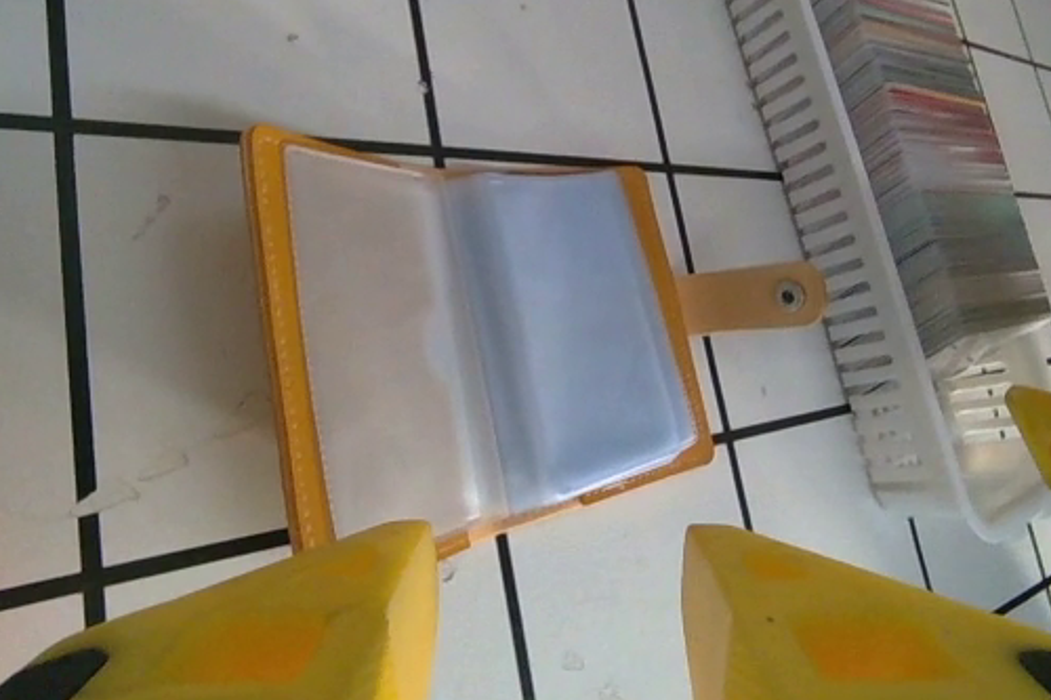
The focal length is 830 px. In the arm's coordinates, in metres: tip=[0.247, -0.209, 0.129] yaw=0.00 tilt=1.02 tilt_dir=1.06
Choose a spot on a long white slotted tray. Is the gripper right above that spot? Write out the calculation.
Long white slotted tray: at (942, 450)
Spot straight below the gripper: (219, 575)
Offset right in the picture ~ 0.236 m
Offset up in the picture ~ 0.043 m
Picture right, in the arm's axes = (cos(yaw), sin(yaw)) = (cos(0.00), sin(0.00)) = (1.000, 0.000)
Picture up, in the arm's axes = (-sin(yaw), cos(yaw)) = (0.000, 1.000)
Move = offset right * picture right + offset up * picture up = 0.236 * (1.000, 0.000) + 0.043 * (0.000, 1.000) = (0.236, 0.043) m
Goal = tip + move = (0.247, -0.209) + (0.236, 0.043) = (0.483, -0.166) m
Distance to move = sqrt(0.236**2 + 0.043**2) = 0.240 m
Lined up (within 0.02 m)? 0.240 >= 0.02, so no
